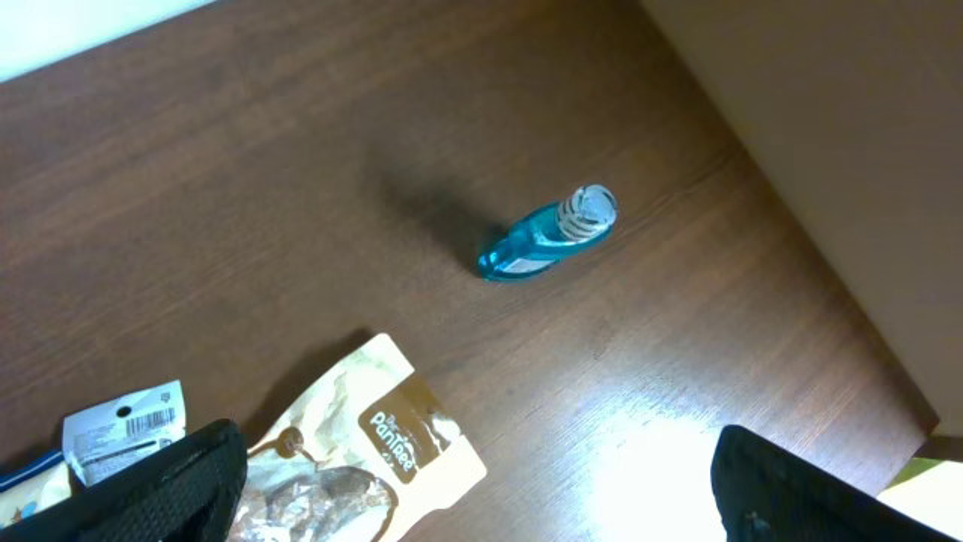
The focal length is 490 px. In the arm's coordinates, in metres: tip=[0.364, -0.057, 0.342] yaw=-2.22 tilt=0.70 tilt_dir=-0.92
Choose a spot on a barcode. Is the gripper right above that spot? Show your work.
Barcode: at (158, 419)
Where the gripper would land: (392, 401)
Offset right in the picture ≈ -0.177 m
Offset up in the picture ≈ -0.015 m
Picture right, in the arm's axes = (cos(yaw), sin(yaw)) = (cos(-2.22), sin(-2.22)) = (-0.605, -0.797)
Picture up, in the arm's axes = (-sin(yaw), cos(yaw)) = (0.797, -0.605)
Move = offset right × picture right + offset up × picture up = -0.177 × (-0.605, -0.797) + (-0.015) × (0.797, -0.605) = (0.095, 0.150) m
New position = tip + move = (0.364, -0.057) + (0.095, 0.150) = (0.459, 0.093) m
Length of the move = √(0.095² + 0.150²) = 0.178 m
Lined up (within 0.02 m)? 0.178 ≥ 0.02, so no
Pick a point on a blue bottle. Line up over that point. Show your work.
Blue bottle: at (569, 225)
Where the gripper would land: (392, 401)
Offset right in the picture ≈ 0.106 m
Offset up in the picture ≈ 0.119 m
Picture right, in the arm's axes = (cos(yaw), sin(yaw)) = (cos(-2.22), sin(-2.22)) = (-0.605, -0.797)
Picture up, in the arm's axes = (-sin(yaw), cos(yaw)) = (0.797, -0.605)
Move = offset right × picture right + offset up × picture up = 0.106 × (-0.605, -0.797) + 0.119 × (0.797, -0.605) = (0.031, -0.156) m
New position = tip + move = (0.364, -0.057) + (0.031, -0.156) = (0.395, -0.213) m
Length of the move = √(0.031² + (-0.156)²) = 0.159 m
Lined up already (within 0.02 m)? 0.159 ≥ 0.02, so no
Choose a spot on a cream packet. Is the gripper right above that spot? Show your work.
Cream packet: at (363, 461)
Where the gripper would land: (392, 401)
Offset right in the picture ≈ -0.021 m
Offset up in the picture ≈ -0.046 m
Picture right, in the arm's axes = (cos(yaw), sin(yaw)) = (cos(-2.22), sin(-2.22)) = (-0.605, -0.797)
Picture up, in the arm's axes = (-sin(yaw), cos(yaw)) = (0.797, -0.605)
Move = offset right × picture right + offset up × picture up = -0.021 × (-0.605, -0.797) + (-0.046) × (0.797, -0.605) = (-0.024, 0.045) m
New position = tip + move = (0.364, -0.057) + (-0.024, 0.045) = (0.340, -0.012) m
Length of the move = √((-0.024)² + 0.045²) = 0.051 m
Lined up (within 0.02 m)? 0.051 ≥ 0.02, so no
